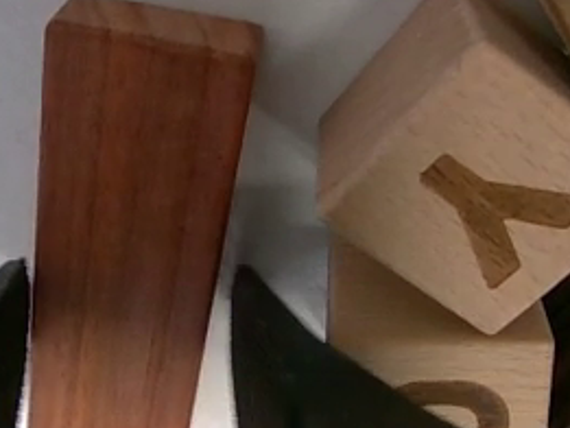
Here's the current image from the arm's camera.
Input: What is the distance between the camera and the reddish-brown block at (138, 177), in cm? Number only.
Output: 12
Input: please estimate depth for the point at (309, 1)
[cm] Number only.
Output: 12
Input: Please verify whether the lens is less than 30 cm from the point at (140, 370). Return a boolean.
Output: True
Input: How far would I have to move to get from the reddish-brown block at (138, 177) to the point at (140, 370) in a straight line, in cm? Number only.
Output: 4
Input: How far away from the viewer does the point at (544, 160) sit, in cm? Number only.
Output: 10
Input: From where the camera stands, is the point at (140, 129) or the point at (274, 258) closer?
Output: point at (140, 129)
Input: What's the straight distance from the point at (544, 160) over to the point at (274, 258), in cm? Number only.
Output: 6
